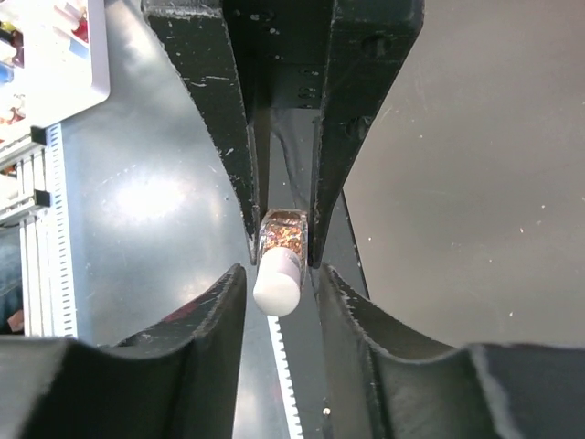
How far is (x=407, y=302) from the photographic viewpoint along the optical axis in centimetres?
39.2

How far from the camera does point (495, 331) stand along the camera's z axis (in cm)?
35.6

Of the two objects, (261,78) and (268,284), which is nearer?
(268,284)

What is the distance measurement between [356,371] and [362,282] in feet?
1.143

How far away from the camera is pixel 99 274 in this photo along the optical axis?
0.566 meters

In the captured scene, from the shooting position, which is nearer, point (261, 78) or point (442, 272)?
point (261, 78)

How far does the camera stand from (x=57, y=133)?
64.8 centimetres

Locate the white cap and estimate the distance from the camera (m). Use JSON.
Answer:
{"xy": [277, 283], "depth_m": 0.116}

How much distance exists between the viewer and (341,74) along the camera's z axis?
101 mm

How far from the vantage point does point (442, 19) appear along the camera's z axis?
413 mm

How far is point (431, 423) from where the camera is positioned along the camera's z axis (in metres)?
0.043

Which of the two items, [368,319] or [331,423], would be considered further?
[331,423]

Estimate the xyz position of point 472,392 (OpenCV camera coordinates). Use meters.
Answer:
(0.017, 0.016, 0.034)

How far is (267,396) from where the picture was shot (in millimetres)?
435

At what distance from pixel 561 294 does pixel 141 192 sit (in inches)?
21.58

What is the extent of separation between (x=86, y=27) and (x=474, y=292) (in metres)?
0.702

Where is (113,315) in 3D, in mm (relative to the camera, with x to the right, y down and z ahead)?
(-273, 143, 543)

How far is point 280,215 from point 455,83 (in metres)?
0.343
